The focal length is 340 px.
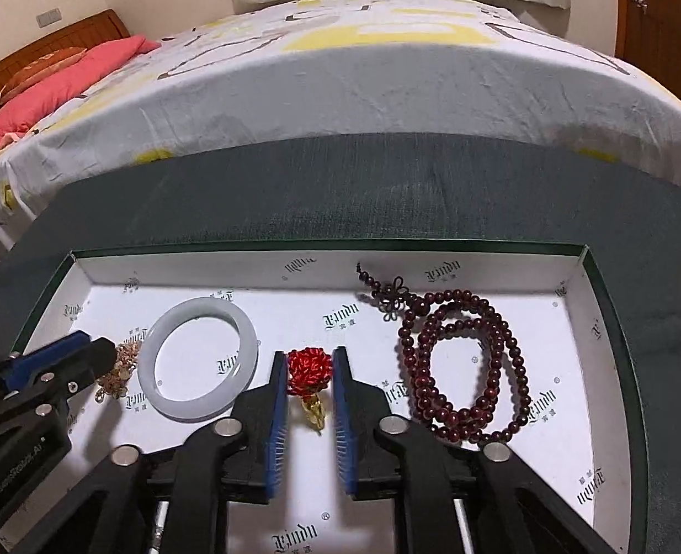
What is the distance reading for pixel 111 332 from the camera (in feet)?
0.591

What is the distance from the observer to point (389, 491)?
6.4 centimetres

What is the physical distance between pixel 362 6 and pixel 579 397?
3.431 feet

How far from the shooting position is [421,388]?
132mm

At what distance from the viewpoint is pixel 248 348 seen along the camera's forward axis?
0.157 m

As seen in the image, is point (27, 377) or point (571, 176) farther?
point (571, 176)

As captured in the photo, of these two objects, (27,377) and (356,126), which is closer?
(27,377)

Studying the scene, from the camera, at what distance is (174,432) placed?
137 millimetres

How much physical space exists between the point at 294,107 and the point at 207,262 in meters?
0.243

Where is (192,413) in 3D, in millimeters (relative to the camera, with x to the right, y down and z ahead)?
(-69, 66, 141)

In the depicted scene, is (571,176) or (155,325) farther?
(571,176)

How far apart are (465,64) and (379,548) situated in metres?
0.383

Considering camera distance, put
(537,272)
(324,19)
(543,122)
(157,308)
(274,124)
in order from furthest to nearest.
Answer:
(324,19) → (274,124) → (543,122) → (157,308) → (537,272)

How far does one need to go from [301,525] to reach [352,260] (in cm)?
12.2

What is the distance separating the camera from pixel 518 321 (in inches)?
6.08

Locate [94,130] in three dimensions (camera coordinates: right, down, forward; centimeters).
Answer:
(-39.0, -23.9, 40.0)

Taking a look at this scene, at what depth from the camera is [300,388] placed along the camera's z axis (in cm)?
11.7

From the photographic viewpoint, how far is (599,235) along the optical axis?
19.9cm

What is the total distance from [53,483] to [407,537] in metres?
0.200

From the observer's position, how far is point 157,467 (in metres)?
0.063

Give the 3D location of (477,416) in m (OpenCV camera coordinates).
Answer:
(0.058, 0.057, 0.124)

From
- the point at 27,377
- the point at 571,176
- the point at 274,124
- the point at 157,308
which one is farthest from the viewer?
the point at 274,124

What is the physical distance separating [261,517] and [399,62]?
1.242ft
